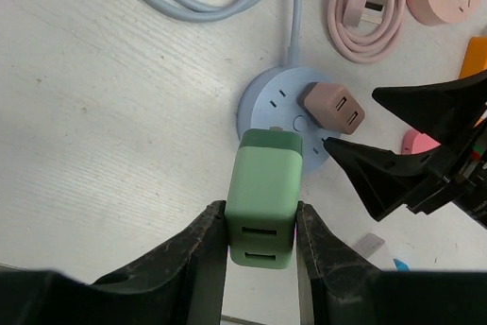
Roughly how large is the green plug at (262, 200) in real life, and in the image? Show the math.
Real size ≈ 5.5 cm
Opposite edges: (253, 265), (272, 130)
Apparent size = √((272 − 253)² + (265 − 130)²) = 136 px
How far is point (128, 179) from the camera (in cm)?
30.9
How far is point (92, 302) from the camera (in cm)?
4.2
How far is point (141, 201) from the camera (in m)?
0.319
